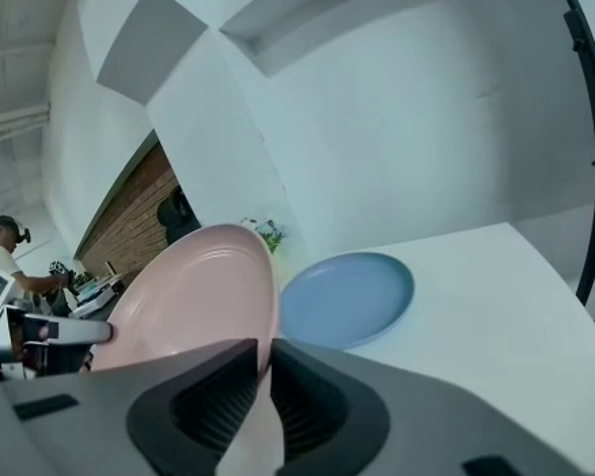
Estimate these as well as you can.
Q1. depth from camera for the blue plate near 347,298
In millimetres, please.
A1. Roughly 378 mm from the viewpoint.

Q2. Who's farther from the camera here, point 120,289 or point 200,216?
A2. Point 120,289 is further.

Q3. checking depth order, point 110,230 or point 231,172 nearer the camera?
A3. Point 231,172 is in front.

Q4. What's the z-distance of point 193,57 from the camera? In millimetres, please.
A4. That's 438 mm.

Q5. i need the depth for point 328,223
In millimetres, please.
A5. Depth: 732 mm.

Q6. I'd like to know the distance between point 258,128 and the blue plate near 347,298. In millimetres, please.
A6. Roughly 450 mm in a straight line.

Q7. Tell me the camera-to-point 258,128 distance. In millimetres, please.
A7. 485 mm or so.

